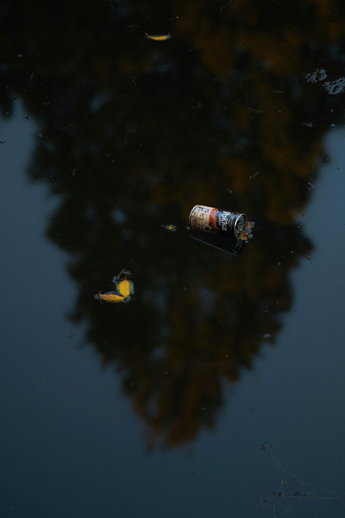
The pokka coffee original can at (218, 221) sits 26.2 inches from the camera.
The real-world length of the pokka coffee original can at (218, 221) comes to approximately 4.1 inches.
